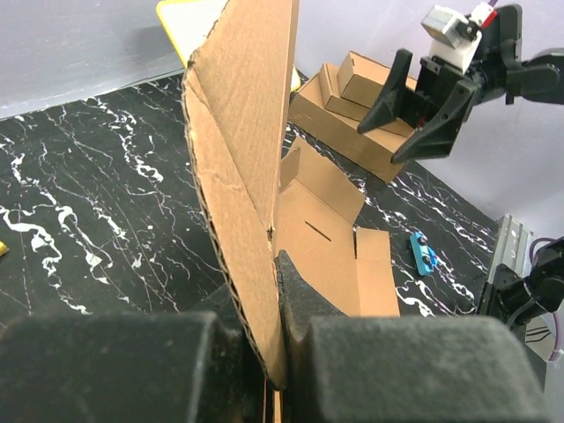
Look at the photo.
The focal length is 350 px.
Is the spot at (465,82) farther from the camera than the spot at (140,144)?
nope

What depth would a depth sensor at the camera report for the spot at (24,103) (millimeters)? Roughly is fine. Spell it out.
four hundred ninety-six millimetres

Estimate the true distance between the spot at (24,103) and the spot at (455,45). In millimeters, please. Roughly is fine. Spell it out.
five hundred eighty-six millimetres

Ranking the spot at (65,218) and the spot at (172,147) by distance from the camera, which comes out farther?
the spot at (172,147)

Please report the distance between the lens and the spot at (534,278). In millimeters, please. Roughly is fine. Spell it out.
five hundred forty-seven millimetres

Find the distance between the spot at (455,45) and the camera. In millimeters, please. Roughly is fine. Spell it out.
four hundred three millimetres

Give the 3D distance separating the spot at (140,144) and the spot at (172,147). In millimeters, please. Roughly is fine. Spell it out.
forty-eight millimetres

